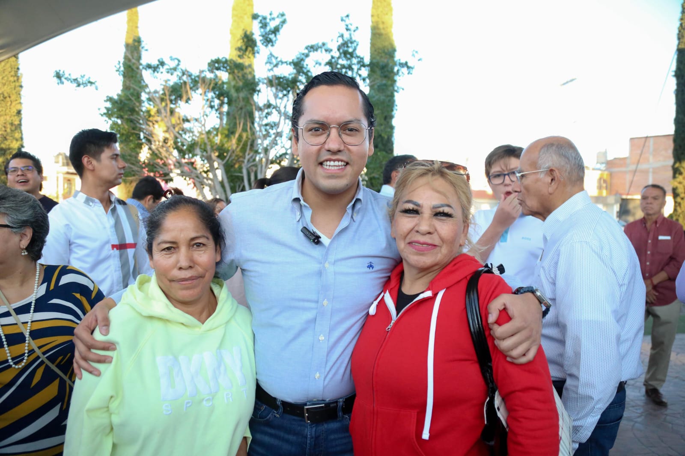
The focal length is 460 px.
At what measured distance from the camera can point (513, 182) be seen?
137 inches

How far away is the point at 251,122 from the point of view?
39.1ft

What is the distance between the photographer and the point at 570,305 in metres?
2.11

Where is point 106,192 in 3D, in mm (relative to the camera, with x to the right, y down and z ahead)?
(-2123, -321, 4105)

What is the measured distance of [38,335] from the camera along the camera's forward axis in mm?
2104

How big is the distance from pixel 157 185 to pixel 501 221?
4875 millimetres

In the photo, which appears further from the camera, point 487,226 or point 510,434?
point 487,226

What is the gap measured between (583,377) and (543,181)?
108 cm

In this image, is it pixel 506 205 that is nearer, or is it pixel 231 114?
pixel 506 205

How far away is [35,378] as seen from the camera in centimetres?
208

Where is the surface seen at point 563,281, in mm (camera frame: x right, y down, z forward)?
(1065, 259, 2199)

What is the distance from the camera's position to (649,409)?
516 cm

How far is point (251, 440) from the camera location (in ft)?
6.83

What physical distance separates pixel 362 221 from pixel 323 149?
0.39 metres

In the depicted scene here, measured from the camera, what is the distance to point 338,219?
2.16m

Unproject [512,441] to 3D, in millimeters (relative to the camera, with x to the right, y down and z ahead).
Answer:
(589, 741, 1581)

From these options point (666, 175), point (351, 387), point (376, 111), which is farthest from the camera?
point (666, 175)

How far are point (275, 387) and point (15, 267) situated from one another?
1348 millimetres

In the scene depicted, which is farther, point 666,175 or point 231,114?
point 666,175

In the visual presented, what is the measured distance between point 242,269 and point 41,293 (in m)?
0.98

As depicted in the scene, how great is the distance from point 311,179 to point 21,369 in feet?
5.12

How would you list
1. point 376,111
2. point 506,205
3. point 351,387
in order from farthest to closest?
point 376,111 > point 506,205 > point 351,387

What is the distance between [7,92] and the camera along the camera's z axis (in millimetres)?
18219
